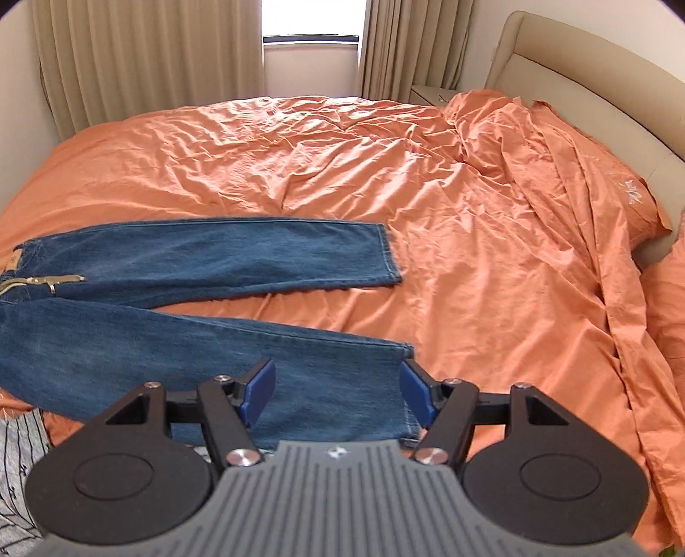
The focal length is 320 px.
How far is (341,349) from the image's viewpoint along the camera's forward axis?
1.539 ft

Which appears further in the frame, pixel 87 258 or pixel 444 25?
pixel 444 25

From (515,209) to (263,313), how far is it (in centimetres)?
68.3

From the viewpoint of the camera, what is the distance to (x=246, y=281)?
1.792 feet

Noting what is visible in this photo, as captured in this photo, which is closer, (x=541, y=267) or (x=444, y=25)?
(x=541, y=267)

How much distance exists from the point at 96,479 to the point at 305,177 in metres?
0.80

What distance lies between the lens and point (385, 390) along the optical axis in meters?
0.44

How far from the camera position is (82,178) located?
74.6 centimetres

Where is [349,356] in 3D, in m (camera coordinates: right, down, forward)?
(0.017, 0.103, 0.466)

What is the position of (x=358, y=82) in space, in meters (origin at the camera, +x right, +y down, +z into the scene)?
(0.113, -1.153, 1.548)

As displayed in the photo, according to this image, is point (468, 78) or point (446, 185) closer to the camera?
point (446, 185)

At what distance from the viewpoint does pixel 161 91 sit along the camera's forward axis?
1366mm

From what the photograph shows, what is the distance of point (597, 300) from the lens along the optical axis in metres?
0.54

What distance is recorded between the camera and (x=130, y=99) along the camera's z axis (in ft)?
4.34

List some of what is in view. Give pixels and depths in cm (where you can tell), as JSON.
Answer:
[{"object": "nightstand", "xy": [428, 92], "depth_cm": 151.3}, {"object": "wide bed", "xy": [428, 180], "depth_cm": 80.0}, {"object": "bright window", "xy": [311, 18]}, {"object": "padded beige headboard", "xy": [578, 81]}]

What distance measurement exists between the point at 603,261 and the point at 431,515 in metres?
0.81

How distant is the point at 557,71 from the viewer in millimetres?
815

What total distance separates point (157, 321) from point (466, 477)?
0.52 metres
